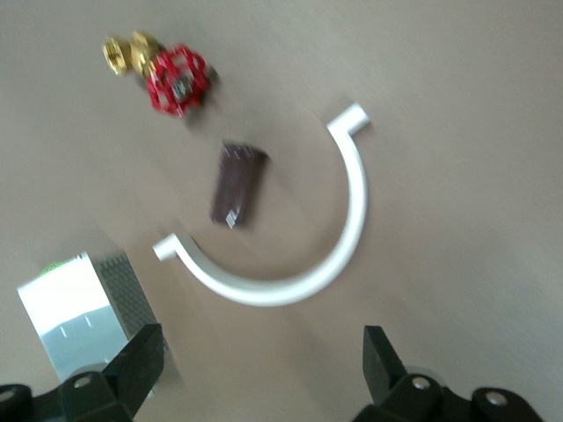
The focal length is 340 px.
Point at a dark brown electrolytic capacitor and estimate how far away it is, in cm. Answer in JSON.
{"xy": [243, 162], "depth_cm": 25.6}
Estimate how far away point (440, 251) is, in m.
0.244
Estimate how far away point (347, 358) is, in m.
0.276
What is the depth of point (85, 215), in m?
0.327
